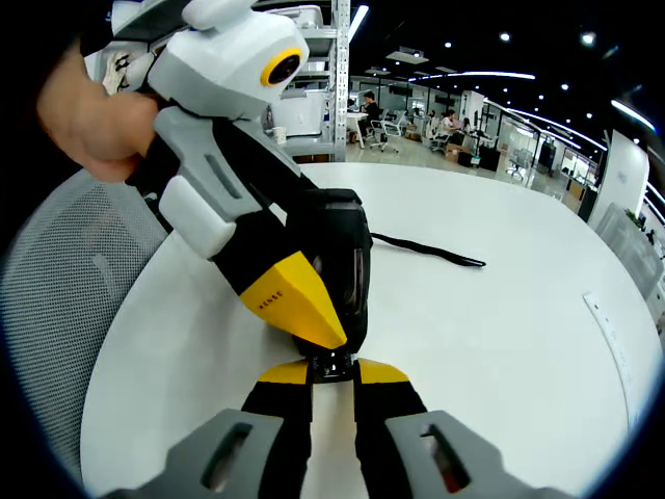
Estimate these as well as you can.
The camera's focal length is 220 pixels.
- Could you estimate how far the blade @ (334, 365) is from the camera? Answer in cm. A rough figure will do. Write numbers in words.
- eleven centimetres
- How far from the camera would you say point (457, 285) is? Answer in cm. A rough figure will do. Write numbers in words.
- eighteen centimetres
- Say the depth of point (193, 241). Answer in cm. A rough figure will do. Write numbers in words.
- seven centimetres
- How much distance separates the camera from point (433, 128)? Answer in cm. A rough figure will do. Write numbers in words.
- four hundred nineteen centimetres
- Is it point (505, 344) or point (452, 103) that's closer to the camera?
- point (505, 344)
